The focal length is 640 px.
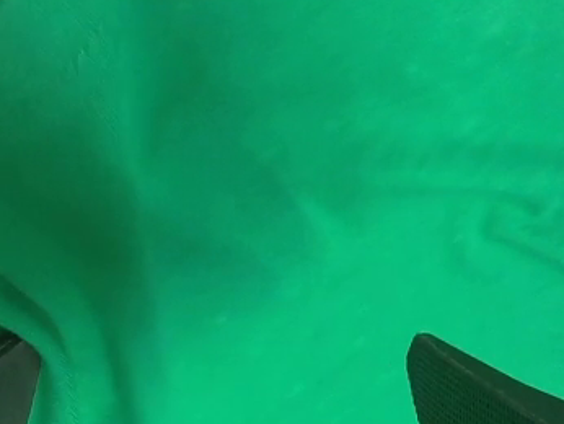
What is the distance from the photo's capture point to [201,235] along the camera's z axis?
14.2cm

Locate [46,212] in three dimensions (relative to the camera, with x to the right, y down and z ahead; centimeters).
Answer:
(-4.6, 0.0, 12.1)

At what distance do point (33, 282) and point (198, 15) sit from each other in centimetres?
6.2

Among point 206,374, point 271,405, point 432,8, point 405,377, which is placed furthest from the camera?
point 405,377

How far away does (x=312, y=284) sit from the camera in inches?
6.65

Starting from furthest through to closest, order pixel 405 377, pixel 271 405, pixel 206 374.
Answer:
pixel 405 377
pixel 271 405
pixel 206 374

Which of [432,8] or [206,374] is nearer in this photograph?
[432,8]

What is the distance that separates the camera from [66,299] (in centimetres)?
13.2

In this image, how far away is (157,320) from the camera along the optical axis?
0.147 meters

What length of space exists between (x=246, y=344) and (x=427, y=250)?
5.9 cm

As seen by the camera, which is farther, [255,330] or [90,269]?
[255,330]

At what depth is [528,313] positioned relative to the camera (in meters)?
0.234

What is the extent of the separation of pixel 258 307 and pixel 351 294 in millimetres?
30

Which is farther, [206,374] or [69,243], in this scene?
[206,374]

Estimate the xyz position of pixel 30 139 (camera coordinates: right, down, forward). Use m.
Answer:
(-0.045, -0.013, 0.113)

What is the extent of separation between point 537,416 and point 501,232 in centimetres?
11.2

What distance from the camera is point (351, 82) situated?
14.4 centimetres

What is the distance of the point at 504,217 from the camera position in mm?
197

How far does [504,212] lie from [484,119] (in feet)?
0.118

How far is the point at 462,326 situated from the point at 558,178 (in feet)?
0.183

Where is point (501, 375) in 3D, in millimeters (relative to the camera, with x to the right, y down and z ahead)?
(39, 29, 116)

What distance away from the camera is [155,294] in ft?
0.471

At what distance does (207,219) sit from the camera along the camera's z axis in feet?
0.462
